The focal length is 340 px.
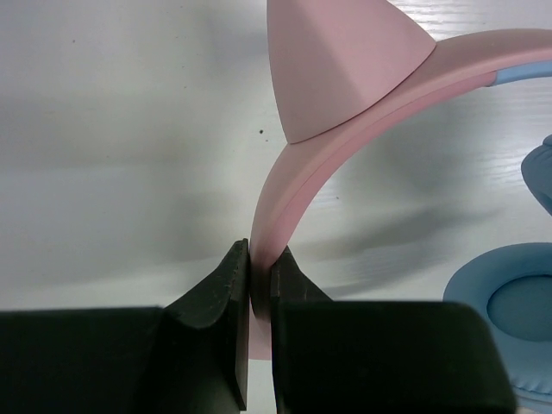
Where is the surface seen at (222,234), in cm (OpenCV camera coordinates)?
(-3.5, 1.6, 20.7)

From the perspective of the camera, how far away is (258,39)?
0.161m

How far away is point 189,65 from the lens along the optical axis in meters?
0.161

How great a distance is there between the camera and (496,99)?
20.0cm

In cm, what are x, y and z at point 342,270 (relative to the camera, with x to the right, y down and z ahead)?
(4.5, 4.5, 23.9)

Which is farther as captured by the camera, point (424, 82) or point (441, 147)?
point (441, 147)

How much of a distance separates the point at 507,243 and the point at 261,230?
0.236 m

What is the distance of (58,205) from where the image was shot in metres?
0.180

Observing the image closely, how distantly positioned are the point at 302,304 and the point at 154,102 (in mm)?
158

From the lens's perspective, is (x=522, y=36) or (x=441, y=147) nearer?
(x=522, y=36)

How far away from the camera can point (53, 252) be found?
0.628ft

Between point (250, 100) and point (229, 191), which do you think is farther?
point (229, 191)

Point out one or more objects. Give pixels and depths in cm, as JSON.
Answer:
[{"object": "cat ear", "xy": [336, 60], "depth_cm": 8.8}, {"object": "pink headband", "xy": [293, 191], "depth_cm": 10.0}]

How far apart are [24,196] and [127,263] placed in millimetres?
64

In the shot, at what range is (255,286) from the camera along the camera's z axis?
116mm

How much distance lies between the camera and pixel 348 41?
87mm

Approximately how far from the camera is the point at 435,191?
0.733ft

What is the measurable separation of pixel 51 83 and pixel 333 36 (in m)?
0.136
